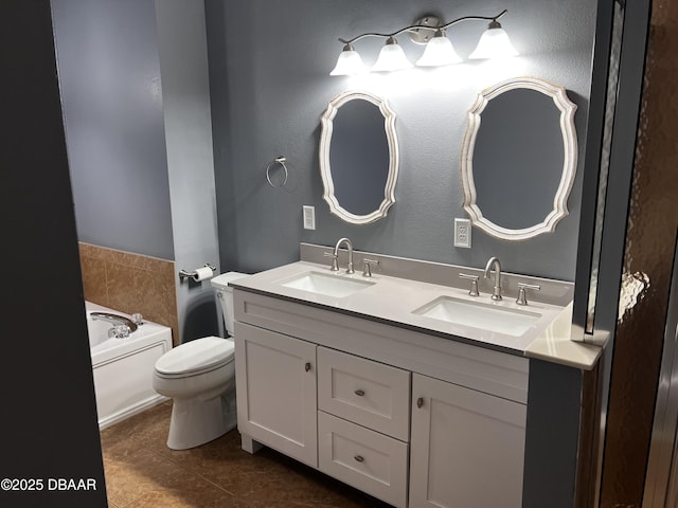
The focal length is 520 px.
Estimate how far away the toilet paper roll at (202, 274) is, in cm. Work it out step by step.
Endpoints: (193, 276), (214, 271)
Actual span ≈ 12.7 cm
Apparent span = √((214 - 193)² + (276 - 271)²) = 22 px
Depth = focal length × actual span / apparent span = 520 × 12.7 / 22 = 300.2 cm
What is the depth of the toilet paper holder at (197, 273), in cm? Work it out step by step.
Endpoints: (179, 277), (216, 268)
Actual span ≈ 22.2 cm
Apparent span = √((216 - 179)² + (277 - 268)²) = 38 px
Depth = focal length × actual span / apparent span = 520 × 22.2 / 38 = 303.8 cm
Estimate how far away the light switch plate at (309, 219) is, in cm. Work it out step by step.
Endpoints: (308, 205), (309, 230)
Actual span ≈ 13.2 cm
Apparent span = √((309 - 308)² + (230 - 205)²) = 25 px
Depth = focal length × actual span / apparent span = 520 × 13.2 / 25 = 274.6 cm
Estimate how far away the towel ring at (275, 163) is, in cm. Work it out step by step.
Endpoints: (277, 157), (277, 187)
Actual span ≈ 16.4 cm
Apparent span = 187 - 157 = 30 px
Depth = focal length × actual span / apparent span = 520 × 16.4 / 30 = 284.3 cm
